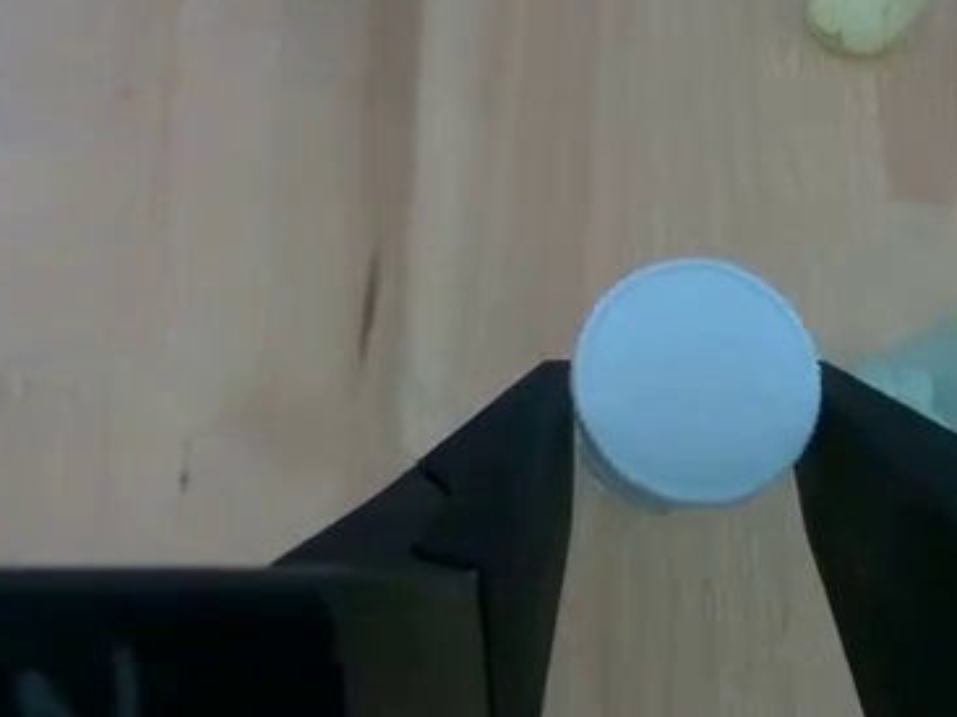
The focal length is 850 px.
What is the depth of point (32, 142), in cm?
20.2
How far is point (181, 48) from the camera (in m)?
0.21
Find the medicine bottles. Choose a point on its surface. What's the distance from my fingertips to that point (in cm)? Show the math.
Where the fingertips would meet: pixel (680, 410), depth ≈ 11.0 cm
Medicine bottles: pixel (697, 379), depth ≈ 9.2 cm
Ahead = object depth - fingertip depth = 9.2 - 11.0 = -1.8 cm
Right of the fingertips ≈ 0.0 cm
Down from the fingertips ≈ -0.6 cm
Distance = √(ahead² + right² + down²) = √((-1.8)² + 0.0² + (-0.6)²) = 1.9 cm
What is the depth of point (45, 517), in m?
0.18
